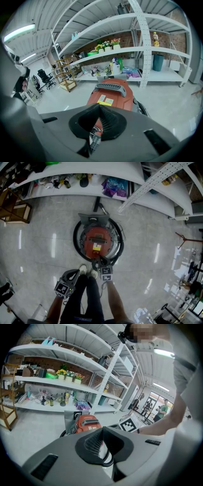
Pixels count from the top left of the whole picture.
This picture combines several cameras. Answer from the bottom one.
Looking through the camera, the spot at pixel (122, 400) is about 1.6 m away.
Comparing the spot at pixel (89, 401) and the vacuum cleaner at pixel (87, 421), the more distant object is the spot at pixel (89, 401).
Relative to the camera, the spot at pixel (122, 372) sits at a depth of 1.4 m.
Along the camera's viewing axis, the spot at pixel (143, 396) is 1.4 m out.
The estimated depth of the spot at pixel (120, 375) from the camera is 1.6 m.
